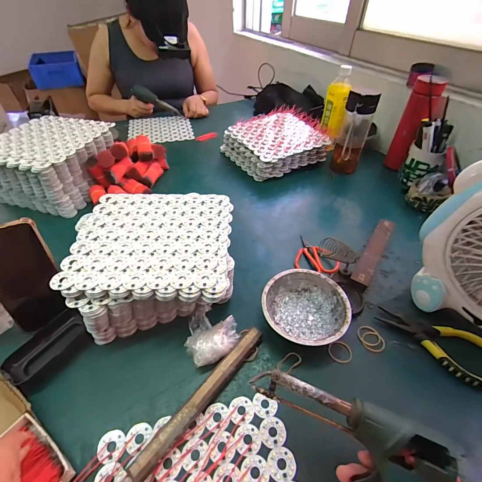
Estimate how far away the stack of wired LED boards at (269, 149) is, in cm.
79.2
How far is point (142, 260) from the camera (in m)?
0.41
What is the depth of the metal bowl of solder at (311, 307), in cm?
42.6
